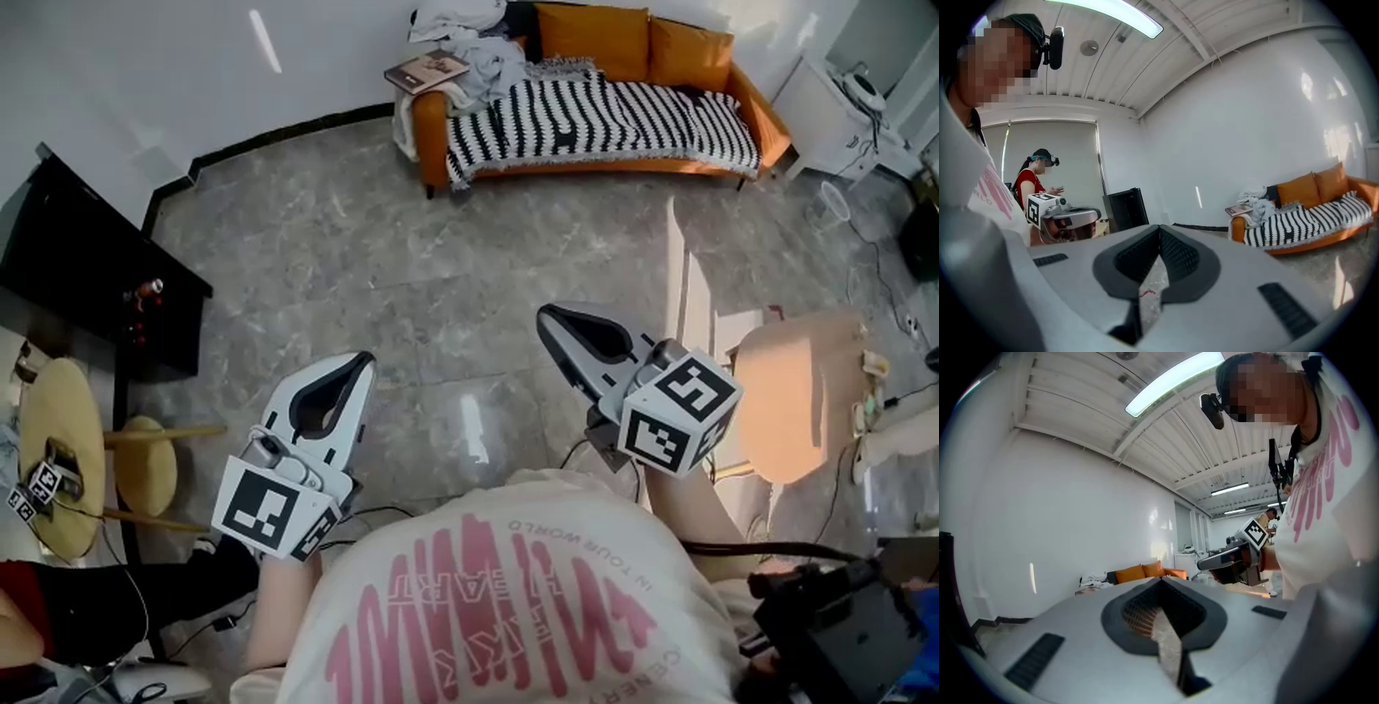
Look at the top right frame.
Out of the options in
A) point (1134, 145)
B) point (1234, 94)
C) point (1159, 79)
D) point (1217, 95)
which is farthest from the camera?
point (1134, 145)

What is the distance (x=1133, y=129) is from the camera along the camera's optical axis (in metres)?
2.30

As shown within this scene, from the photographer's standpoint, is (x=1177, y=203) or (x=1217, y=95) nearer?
(x=1217, y=95)

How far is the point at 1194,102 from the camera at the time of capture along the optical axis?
148.4 centimetres

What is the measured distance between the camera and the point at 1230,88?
1052 millimetres

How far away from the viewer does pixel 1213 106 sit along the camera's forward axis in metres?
1.29

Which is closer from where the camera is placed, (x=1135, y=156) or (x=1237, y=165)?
(x=1237, y=165)

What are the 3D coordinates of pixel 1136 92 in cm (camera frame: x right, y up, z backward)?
(-46.9, 164.5, -175.1)

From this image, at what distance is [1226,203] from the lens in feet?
4.39

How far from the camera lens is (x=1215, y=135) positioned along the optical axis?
134.9 centimetres

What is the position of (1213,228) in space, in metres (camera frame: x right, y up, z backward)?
(0.880, -0.883, -1.481)

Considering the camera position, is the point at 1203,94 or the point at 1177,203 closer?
the point at 1203,94

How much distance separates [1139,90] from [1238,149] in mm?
2038

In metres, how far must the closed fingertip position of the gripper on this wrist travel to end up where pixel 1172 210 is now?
2.08

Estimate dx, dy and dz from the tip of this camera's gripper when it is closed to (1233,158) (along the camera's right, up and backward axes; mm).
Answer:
(999, 263, -1115)

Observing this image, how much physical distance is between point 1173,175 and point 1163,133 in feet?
2.83

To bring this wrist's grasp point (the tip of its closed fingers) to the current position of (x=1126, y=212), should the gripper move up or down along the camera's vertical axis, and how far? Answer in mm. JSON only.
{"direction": "down", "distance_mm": 518}

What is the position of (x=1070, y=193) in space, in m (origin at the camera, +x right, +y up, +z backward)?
(-1.440, -0.326, -1.357)

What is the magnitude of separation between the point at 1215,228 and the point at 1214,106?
1885mm

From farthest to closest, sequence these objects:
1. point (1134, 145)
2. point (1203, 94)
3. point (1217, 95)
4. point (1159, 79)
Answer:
1. point (1134, 145)
2. point (1159, 79)
3. point (1203, 94)
4. point (1217, 95)

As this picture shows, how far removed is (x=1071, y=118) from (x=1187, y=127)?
6.965 ft

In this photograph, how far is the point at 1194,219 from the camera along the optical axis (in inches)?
68.09

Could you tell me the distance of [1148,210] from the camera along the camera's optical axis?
6.750ft

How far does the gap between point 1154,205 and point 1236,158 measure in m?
1.74

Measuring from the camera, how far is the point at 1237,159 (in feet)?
3.89

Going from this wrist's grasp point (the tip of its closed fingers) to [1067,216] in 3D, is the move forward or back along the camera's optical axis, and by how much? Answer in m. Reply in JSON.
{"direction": "forward", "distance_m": 0.060}

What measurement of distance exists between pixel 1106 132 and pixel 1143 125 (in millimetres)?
918
